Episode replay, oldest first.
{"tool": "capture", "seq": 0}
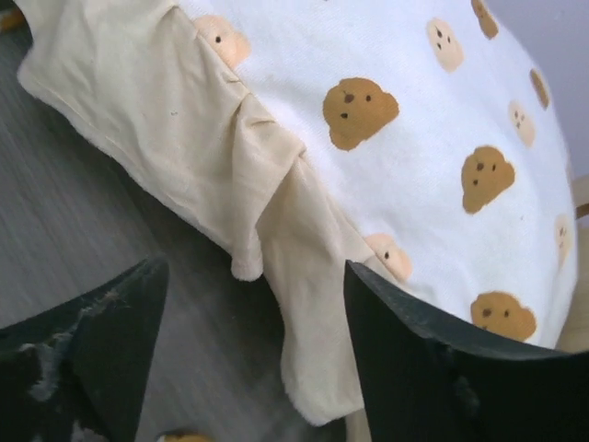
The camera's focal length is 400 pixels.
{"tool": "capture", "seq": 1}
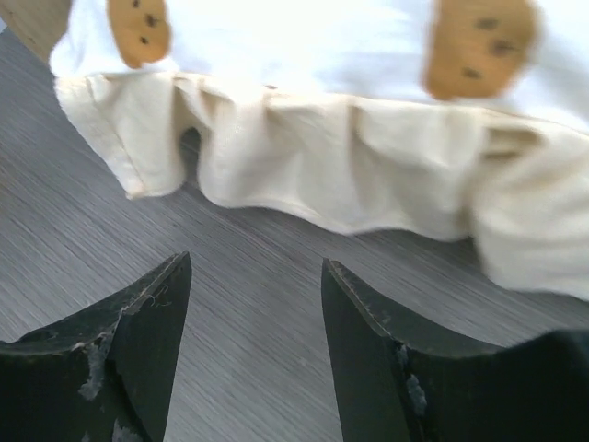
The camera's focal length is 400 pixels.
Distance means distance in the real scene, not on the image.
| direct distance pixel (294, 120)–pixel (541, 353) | 15.1 centimetres |
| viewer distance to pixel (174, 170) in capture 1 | 24.7 centimetres |
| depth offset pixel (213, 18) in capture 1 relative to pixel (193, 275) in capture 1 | -13.5 centimetres |
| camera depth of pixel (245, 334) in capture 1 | 27.7 centimetres |
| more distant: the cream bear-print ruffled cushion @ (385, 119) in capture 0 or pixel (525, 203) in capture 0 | pixel (525, 203) in capture 0 |
